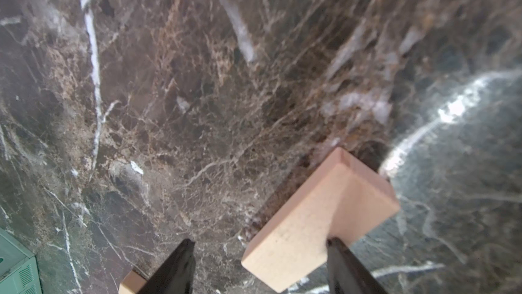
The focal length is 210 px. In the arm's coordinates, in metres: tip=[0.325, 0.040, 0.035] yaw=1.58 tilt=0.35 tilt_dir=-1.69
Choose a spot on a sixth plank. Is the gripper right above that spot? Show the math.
Sixth plank: pixel (318, 220)
Going straight down, the gripper lands at: (268, 231)
Error right in the picture ≈ 0.023 m
Error up in the picture ≈ 0.016 m
Picture right, in the arm's axes = (cos(yaw), sin(yaw)) = (cos(1.58), sin(1.58)) = (-0.009, 1.000)
Picture up, in the arm's axes = (-sin(yaw), cos(yaw)) = (-1.000, -0.009)
Move = error right × picture right + error up × picture up = 0.023 × (-0.009, 1.000) + 0.016 × (-1.000, -0.009) = (-0.016, 0.023) m
Goal = tip + move = (0.325, 0.040) + (-0.016, 0.023) = (0.309, 0.063) m
Length of the move = √((-0.016)² + 0.023²) = 0.028 m
Lined up (within 0.02 m)? 0.028 ≥ 0.02, so no
